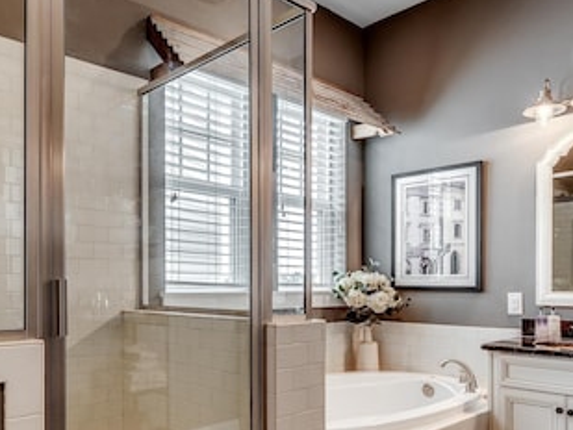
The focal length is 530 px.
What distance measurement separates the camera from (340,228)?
369cm

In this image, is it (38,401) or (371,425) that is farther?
(371,425)

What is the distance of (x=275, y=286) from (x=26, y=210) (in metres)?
0.87

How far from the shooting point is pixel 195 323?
209cm

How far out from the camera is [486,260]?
10.9ft

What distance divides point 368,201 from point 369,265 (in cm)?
46

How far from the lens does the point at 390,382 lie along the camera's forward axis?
3.22 meters

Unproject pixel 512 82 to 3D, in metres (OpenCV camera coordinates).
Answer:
(1.29, -0.75, 3.35)

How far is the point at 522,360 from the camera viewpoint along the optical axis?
2.70 metres

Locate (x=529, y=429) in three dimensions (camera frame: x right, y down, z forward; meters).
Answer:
(1.16, 1.05, 2.63)

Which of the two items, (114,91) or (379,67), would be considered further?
(379,67)

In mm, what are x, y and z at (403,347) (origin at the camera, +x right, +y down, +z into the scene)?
(751, 882, 3529)

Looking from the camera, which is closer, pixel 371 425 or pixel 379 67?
pixel 371 425

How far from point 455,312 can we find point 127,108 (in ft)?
7.58

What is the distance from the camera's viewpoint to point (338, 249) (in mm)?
3660

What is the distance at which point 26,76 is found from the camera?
122 centimetres

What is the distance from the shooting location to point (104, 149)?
6.83 feet

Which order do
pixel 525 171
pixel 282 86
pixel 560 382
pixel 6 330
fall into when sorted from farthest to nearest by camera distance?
1. pixel 525 171
2. pixel 560 382
3. pixel 282 86
4. pixel 6 330

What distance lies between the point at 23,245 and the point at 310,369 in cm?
106

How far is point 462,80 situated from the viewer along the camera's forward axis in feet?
11.7

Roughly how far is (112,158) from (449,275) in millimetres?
2233

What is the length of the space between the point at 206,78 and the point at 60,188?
115 centimetres

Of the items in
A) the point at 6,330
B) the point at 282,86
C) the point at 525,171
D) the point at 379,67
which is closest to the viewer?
the point at 6,330
